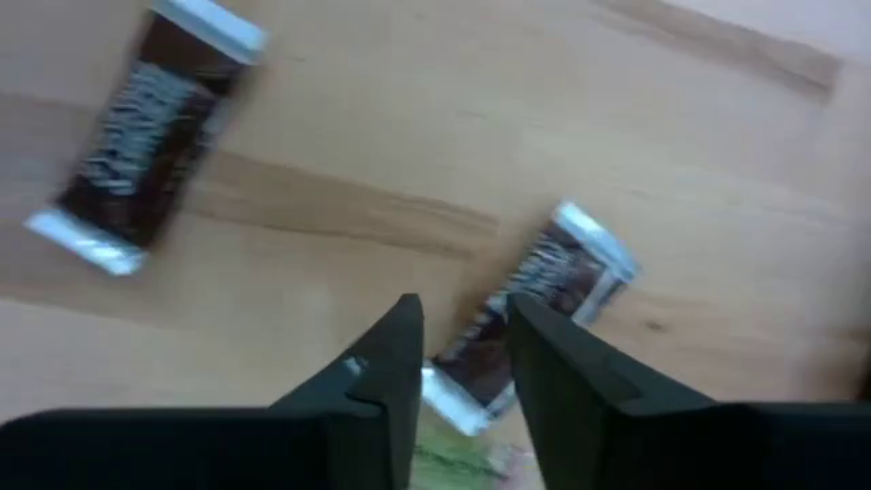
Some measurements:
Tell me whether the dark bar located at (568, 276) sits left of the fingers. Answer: No
